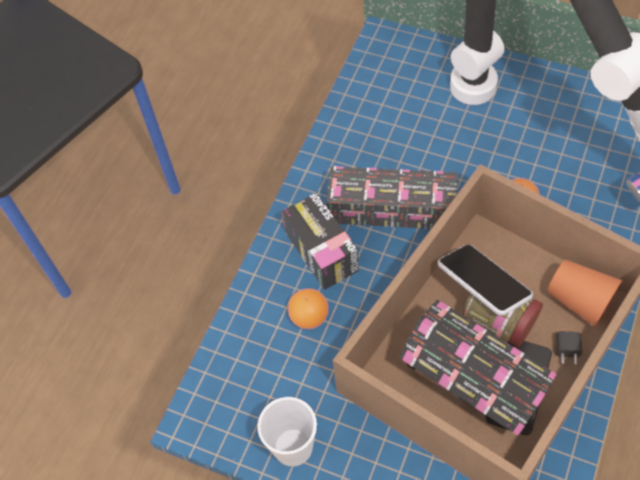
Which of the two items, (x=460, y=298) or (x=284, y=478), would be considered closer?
(x=284, y=478)

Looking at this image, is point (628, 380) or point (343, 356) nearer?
point (343, 356)

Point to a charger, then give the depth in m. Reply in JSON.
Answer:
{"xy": [568, 345], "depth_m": 1.319}

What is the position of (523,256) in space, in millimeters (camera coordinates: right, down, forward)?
(329, 27, 1431)

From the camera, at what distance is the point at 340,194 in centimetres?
144.0

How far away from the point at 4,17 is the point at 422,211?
1141mm

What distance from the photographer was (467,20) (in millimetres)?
1465

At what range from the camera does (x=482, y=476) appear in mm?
1213

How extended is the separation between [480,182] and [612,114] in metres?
0.345

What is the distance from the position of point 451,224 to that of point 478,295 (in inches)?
5.49

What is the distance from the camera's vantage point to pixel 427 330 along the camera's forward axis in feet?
3.984

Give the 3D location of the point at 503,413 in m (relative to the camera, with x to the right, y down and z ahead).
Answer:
(0.249, 0.236, 1.203)

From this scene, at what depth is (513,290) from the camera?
50.64 inches

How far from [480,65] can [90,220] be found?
1.163 metres

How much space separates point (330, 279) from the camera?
4.614ft

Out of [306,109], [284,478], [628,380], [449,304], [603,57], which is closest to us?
[603,57]

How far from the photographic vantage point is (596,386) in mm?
1314

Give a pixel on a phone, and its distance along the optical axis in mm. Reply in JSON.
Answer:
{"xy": [485, 279], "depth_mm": 1305}

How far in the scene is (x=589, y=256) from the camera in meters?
1.372
